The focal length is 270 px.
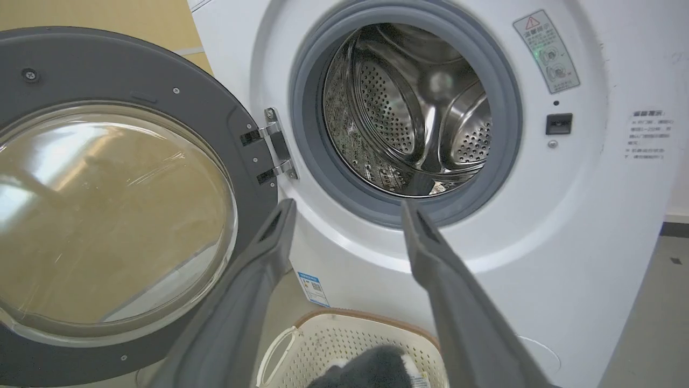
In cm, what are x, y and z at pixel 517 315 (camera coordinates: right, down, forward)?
(26.4, 18.5, 39.3)

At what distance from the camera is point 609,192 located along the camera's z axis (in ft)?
0.84

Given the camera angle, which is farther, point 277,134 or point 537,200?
point 277,134

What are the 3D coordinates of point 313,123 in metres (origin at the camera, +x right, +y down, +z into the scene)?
(-0.052, -0.124, 0.469)

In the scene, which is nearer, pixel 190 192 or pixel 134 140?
pixel 134 140

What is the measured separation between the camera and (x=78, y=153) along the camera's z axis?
0.31 meters

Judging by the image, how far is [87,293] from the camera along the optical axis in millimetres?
338

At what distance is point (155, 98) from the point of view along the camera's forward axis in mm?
344

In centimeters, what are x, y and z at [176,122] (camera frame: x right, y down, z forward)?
(-23.2, -9.8, 36.5)

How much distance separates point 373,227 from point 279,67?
0.31m

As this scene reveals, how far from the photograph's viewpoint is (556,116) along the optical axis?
263 millimetres

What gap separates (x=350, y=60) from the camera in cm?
68.7

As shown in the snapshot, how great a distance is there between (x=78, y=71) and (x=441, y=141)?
0.71 metres

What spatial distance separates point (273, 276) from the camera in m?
0.09

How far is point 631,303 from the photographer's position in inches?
11.72

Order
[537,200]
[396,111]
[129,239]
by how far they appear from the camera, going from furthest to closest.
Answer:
[396,111] → [129,239] → [537,200]

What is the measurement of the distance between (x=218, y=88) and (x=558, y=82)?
16.73 inches

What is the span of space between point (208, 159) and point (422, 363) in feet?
1.58

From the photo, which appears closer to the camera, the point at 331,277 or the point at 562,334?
the point at 562,334

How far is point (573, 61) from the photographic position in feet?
0.78

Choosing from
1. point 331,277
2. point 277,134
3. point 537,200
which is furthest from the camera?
point 331,277

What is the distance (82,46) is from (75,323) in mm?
348

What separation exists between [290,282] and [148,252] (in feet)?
1.79
